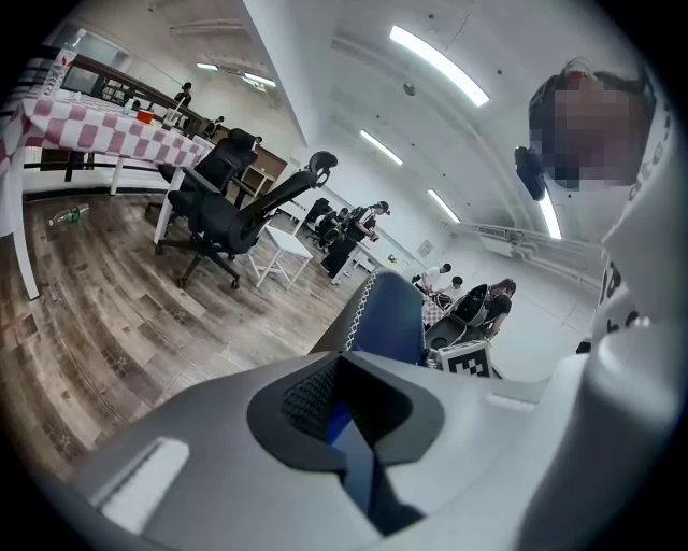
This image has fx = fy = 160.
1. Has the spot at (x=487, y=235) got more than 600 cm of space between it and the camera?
No
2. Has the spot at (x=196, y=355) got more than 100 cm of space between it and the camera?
No
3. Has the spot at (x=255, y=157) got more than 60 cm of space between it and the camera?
Yes
